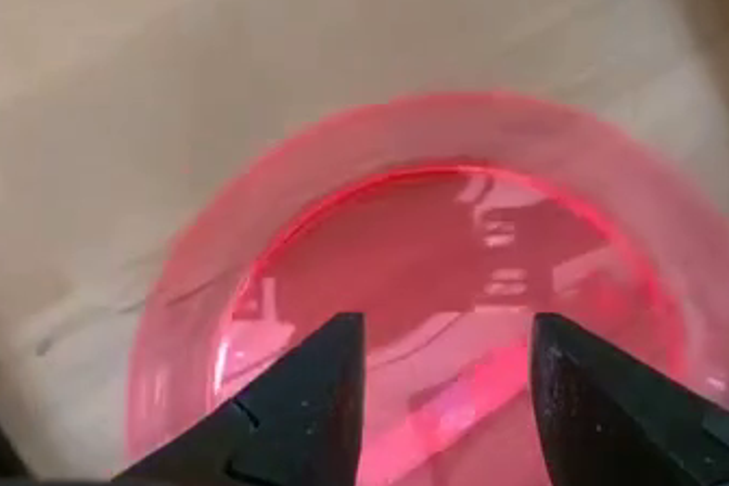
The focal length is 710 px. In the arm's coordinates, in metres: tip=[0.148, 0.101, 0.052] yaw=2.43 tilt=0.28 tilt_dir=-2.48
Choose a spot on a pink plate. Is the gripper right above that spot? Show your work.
Pink plate: pixel (441, 250)
Where the gripper would land: (418, 276)
Gap right in the image ~ 0.005 m
Gap up in the image ~ 0.006 m
Image right, in the arm's axes = (cos(yaw), sin(yaw)) = (cos(2.43), sin(2.43)) = (-0.757, 0.653)
Image up, in the arm's axes = (-sin(yaw), cos(yaw)) = (-0.653, -0.757)
Move = gap right * image right + gap up * image up = 0.005 * (-0.757, 0.653) + 0.006 * (-0.653, -0.757) = (-0.008, -0.001) m
Goal = tip + move = (0.148, 0.101) + (-0.008, -0.001) = (0.140, 0.100) m
Distance to move = sqrt((-0.008)**2 + (-0.001)**2) = 0.008 m
Lined up (within 0.02 m)? 0.008 < 0.02, so yes
